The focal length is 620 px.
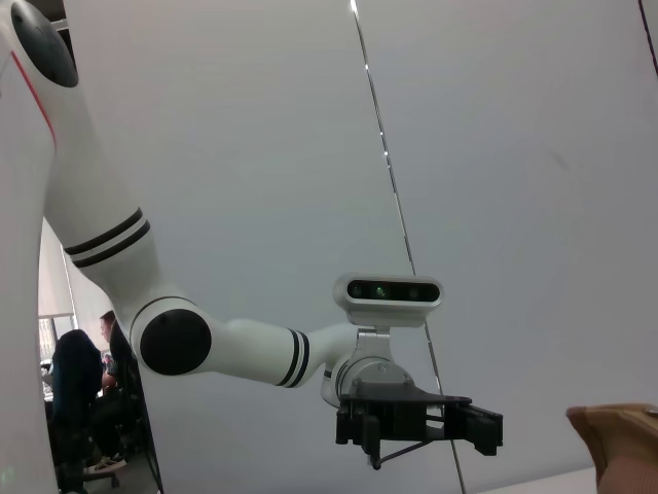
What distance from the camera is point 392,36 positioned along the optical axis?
0.90 metres

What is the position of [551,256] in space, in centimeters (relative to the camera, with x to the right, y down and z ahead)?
(30.6, 1.2, 88.7)

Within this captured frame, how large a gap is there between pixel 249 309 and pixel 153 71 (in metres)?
0.35

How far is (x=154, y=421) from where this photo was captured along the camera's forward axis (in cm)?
83.4

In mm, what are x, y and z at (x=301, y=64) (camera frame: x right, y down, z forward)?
(-48, -261, 884)

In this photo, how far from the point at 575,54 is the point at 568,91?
0.183ft

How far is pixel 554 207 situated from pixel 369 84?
1.037ft

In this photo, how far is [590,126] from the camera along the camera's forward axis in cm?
90.3

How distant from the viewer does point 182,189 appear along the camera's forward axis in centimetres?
85.5

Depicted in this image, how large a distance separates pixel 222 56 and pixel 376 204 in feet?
0.98

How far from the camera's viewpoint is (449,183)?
88.6 cm

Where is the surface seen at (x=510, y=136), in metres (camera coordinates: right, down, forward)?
(0.250, -0.160, 0.896)

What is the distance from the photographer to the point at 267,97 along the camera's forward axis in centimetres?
87.7

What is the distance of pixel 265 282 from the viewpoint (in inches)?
33.68

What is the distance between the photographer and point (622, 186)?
89.9 cm

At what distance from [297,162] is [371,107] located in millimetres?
132

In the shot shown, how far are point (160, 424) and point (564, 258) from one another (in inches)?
23.68

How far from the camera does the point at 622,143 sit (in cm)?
90.3
